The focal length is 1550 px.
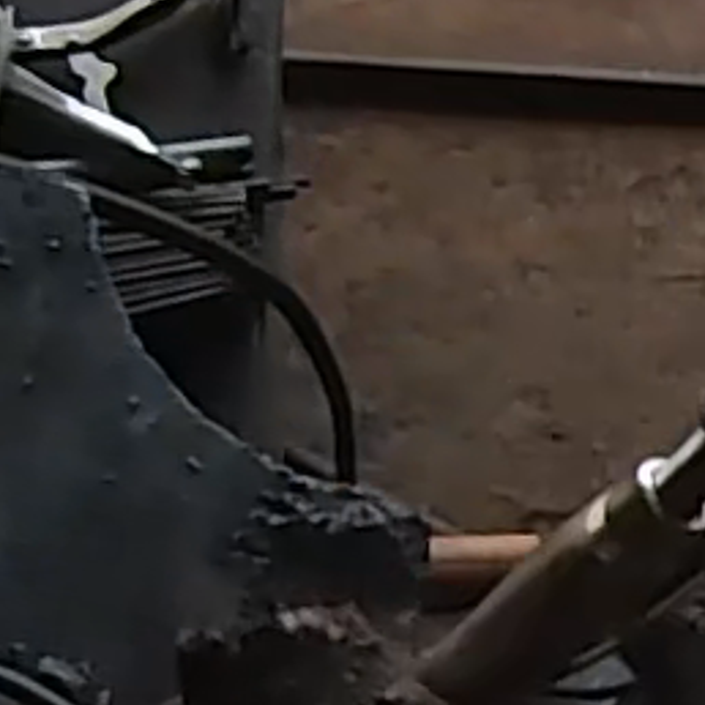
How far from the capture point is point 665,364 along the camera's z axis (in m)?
1.306

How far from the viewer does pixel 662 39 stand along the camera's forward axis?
4.803ft

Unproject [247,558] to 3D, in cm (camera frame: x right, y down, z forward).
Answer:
(-2.4, 4.8, 36.5)

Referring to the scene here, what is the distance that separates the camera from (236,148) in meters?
0.765

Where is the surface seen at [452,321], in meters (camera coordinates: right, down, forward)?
(0.086, -0.027, 1.326)

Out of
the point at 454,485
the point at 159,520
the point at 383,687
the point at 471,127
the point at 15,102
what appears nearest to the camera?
the point at 383,687

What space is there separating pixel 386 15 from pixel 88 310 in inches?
44.37

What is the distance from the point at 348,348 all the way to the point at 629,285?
0.254 metres

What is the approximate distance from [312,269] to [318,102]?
0.158 m

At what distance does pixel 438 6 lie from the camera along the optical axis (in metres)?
1.475

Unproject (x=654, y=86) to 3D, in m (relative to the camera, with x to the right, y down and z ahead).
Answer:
(0.275, -0.242, 1.385)

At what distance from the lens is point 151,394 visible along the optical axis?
0.383m

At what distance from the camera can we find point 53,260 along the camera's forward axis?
397 mm

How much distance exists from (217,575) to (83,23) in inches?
18.98

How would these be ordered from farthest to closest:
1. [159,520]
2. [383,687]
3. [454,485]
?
[454,485] → [159,520] → [383,687]

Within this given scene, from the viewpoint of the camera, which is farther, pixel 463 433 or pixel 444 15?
pixel 444 15

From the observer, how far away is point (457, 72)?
1388 mm

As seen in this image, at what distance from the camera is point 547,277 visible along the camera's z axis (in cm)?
134.4

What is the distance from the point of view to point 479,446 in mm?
1275

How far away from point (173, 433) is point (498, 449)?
912mm

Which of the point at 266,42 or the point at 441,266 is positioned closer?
the point at 266,42

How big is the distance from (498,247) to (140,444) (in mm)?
1001

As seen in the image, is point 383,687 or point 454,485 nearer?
point 383,687
